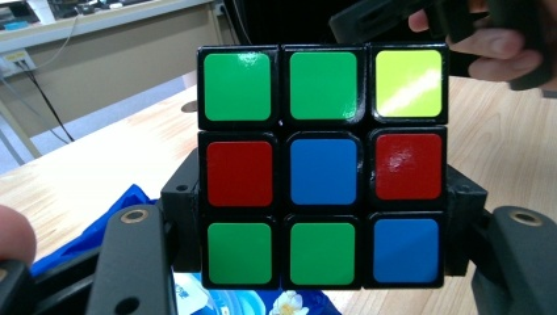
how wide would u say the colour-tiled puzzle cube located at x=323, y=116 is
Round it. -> ~6 cm
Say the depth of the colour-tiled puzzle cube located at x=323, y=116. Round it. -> ~7 cm
